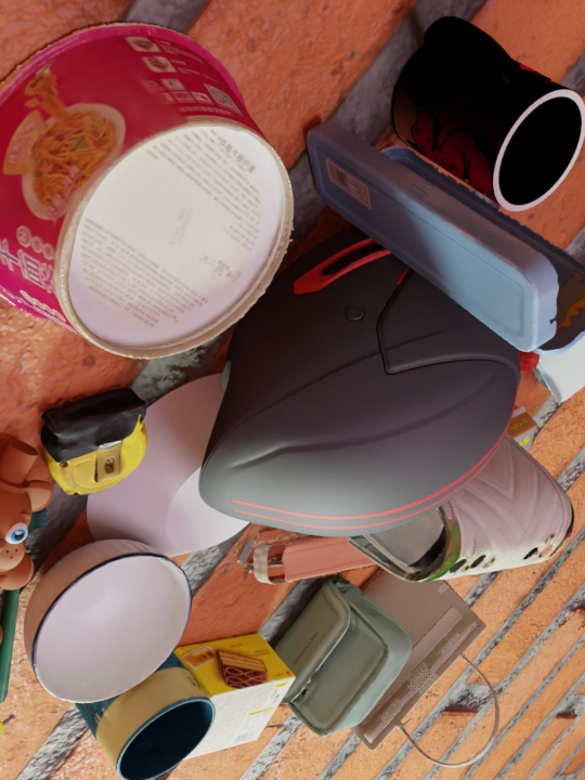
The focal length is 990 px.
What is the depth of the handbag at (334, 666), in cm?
95.3
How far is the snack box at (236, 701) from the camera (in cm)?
89.3
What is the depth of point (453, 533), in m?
0.782
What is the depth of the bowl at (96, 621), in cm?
69.7
